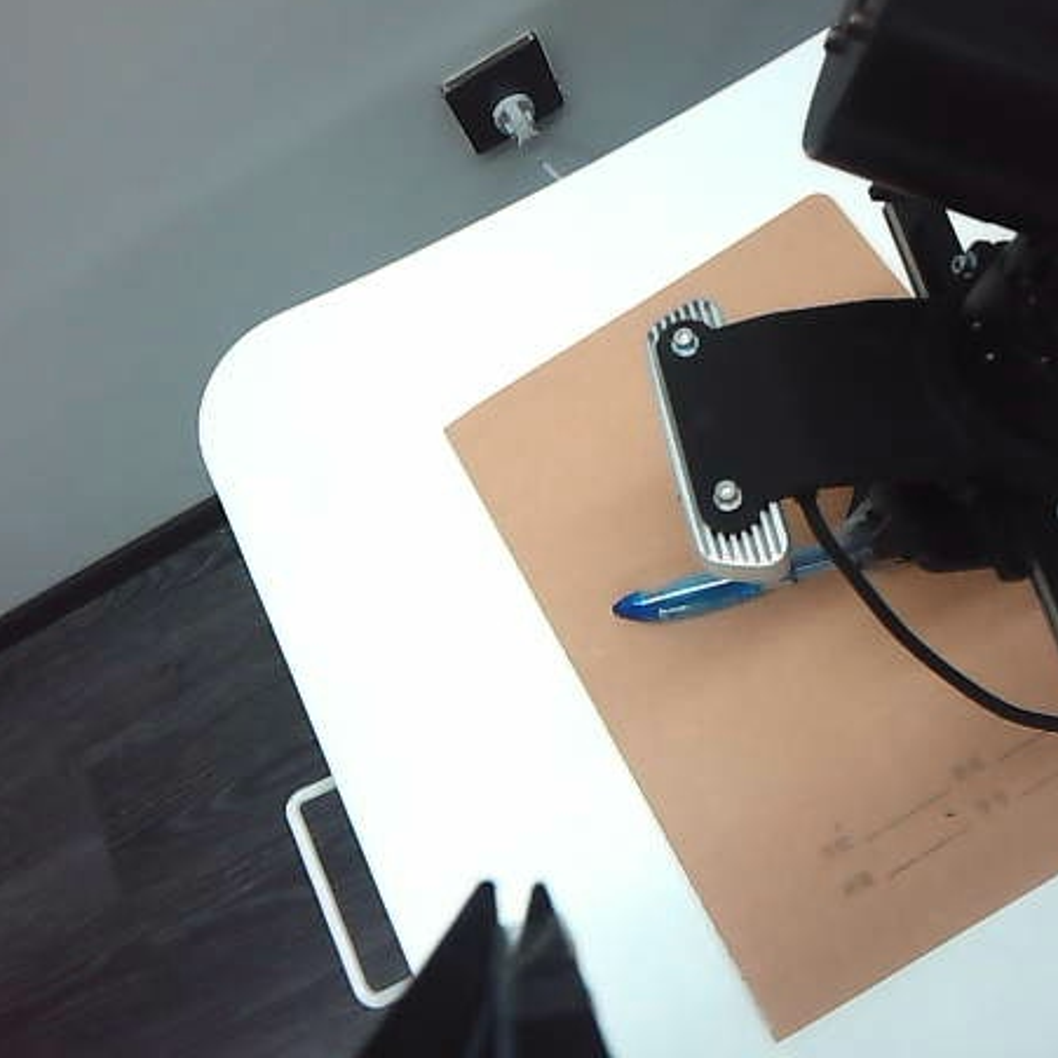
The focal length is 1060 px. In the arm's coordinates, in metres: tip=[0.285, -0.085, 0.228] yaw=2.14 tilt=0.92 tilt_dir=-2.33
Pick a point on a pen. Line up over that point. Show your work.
Pen: at (697, 594)
Going straight down, the gripper lands at: (830, 928)
Error right in the picture: about -0.041 m
Error up in the picture: about 0.109 m
Picture right, in the arm's axes = (cos(yaw), sin(yaw)) = (cos(2.14), sin(2.14)) = (-0.539, 0.842)
Picture up, in the arm's axes = (-sin(yaw), cos(yaw)) = (-0.842, -0.539)
Move = error right * picture right + error up * picture up = -0.041 * (-0.539, 0.842) + 0.109 * (-0.842, -0.539) = (-0.070, -0.093) m
New position = tip + move = (0.285, -0.085) + (-0.070, -0.093) = (0.215, -0.178) m
Distance to move = sqrt((-0.070)^2 + (-0.093)^2) = 0.116 m
Lined up to begin with (within 0.02 m)? 0.116 >= 0.02, so no
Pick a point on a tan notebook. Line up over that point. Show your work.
Tan notebook: at (850, 812)
Going straight down, the gripper lands at: (830, 928)
Error right in the picture: about 0.008 m
Error up in the picture: about 0.035 m
Picture right, in the arm's axes = (cos(yaw), sin(yaw)) = (cos(2.14), sin(2.14)) = (-0.539, 0.842)
Picture up, in the arm's axes = (-sin(yaw), cos(yaw)) = (-0.842, -0.539)
Move = error right * picture right + error up * picture up = 0.008 * (-0.539, 0.842) + 0.035 * (-0.842, -0.539) = (-0.034, -0.012) m
New position = tip + move = (0.285, -0.085) + (-0.034, -0.012) = (0.251, -0.097) m
Distance to move = sqrt((-0.034)^2 + (-0.012)^2) = 0.036 m
Lined up to begin with (within 0.02 m)? 0.036 >= 0.02, so no
